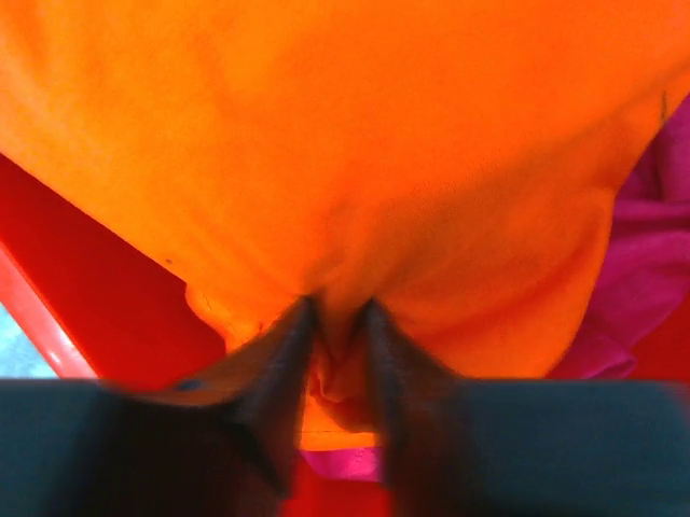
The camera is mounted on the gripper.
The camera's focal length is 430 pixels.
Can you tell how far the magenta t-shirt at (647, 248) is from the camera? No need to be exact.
7 inches from the camera.
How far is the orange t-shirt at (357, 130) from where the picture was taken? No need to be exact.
Close to 4 inches.
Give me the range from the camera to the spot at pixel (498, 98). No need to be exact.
Approximately 4 inches.
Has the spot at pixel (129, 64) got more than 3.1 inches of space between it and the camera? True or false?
true
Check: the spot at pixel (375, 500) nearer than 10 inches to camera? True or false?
true
